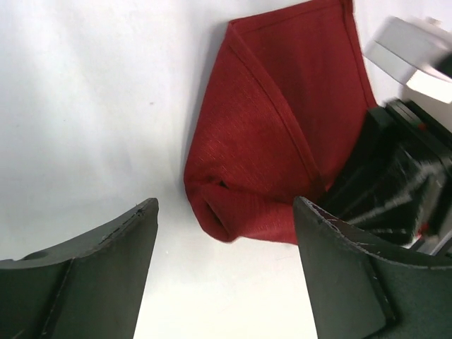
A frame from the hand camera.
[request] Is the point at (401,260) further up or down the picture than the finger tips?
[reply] down
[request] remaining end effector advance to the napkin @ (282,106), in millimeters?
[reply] ~107 millimeters
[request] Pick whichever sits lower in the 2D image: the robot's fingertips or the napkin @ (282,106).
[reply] the robot's fingertips
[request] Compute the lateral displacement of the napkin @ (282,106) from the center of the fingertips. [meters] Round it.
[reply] right by 0.05 meters
